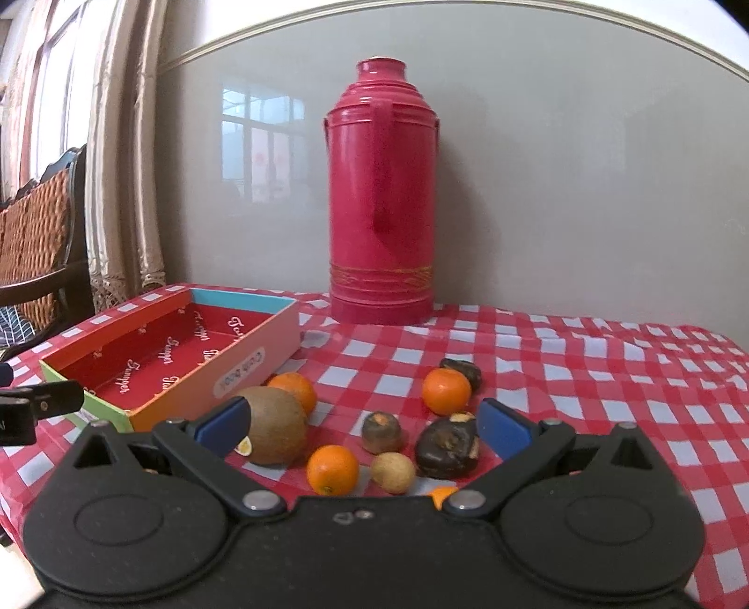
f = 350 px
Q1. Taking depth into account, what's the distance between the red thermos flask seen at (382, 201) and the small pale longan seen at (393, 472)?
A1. 284 mm

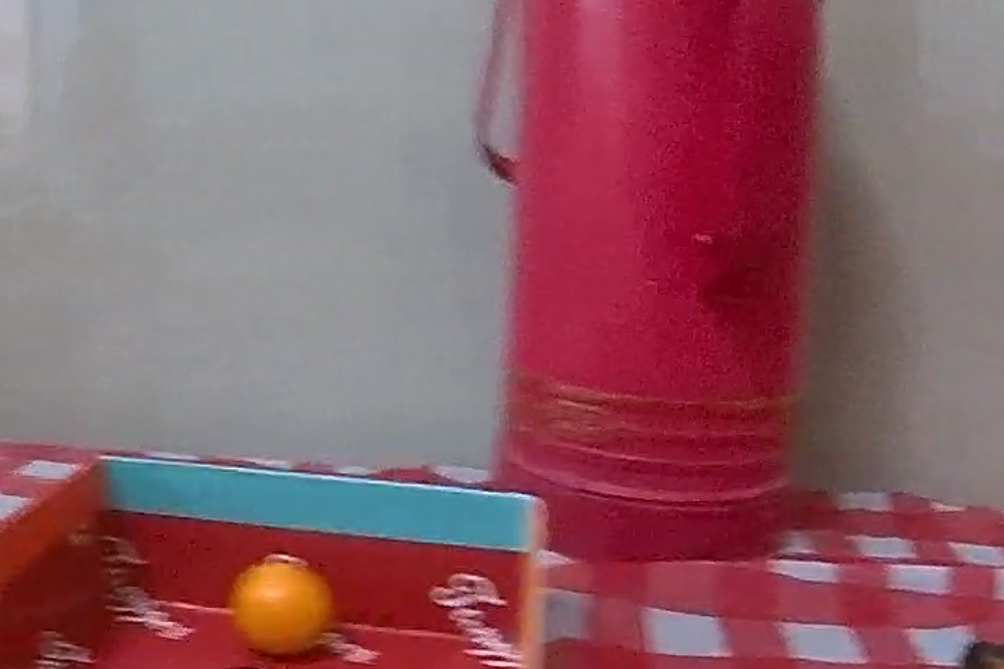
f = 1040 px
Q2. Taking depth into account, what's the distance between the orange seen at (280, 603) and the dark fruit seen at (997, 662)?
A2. 251 mm

